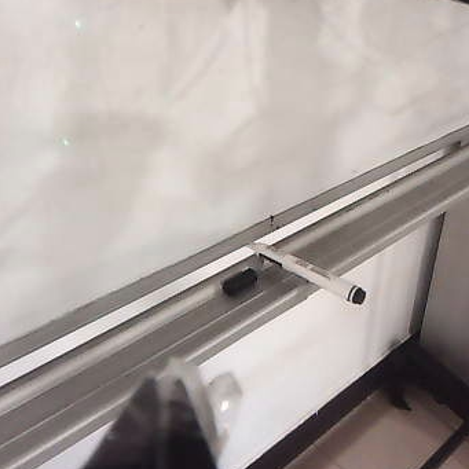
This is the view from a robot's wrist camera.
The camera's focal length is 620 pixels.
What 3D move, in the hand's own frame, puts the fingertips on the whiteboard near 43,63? 10.3 cm left, then 6.3 cm down, then 29.8 cm forward
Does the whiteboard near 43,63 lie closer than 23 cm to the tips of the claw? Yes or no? No
